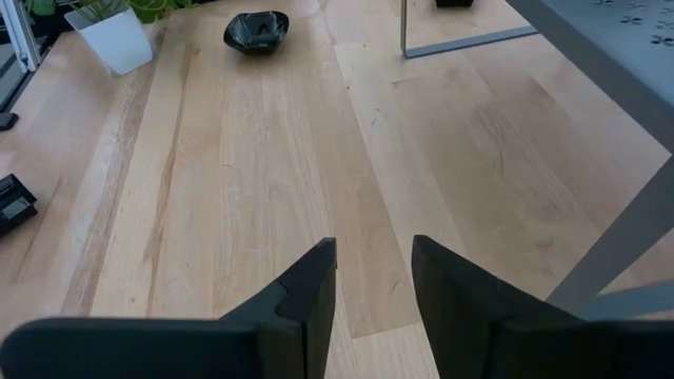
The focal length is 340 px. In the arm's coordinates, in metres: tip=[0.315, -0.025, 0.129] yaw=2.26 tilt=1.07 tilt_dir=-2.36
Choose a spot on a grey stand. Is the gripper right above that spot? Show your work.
Grey stand: at (419, 52)
Where the gripper would land: (387, 358)
Gap right in the picture ≈ 0.067 m
Gap up in the picture ≈ 0.326 m
Picture right, in the arm's axes = (cos(yaw), sin(yaw)) = (cos(2.26), sin(2.26)) = (-0.636, 0.772)
Picture up, in the arm's axes = (-sin(yaw), cos(yaw)) = (-0.772, -0.636)
Move = gap right × picture right + gap up × picture up = 0.067 × (-0.636, 0.772) + 0.326 × (-0.772, -0.636) = (-0.294, -0.156) m
Goal = tip + move = (0.315, -0.025) + (-0.294, -0.156) = (0.021, -0.181) m
Length of the move = √((-0.294)² + (-0.156)²) = 0.333 m
Lined up (within 0.02 m)? 0.333 ≥ 0.02, so no
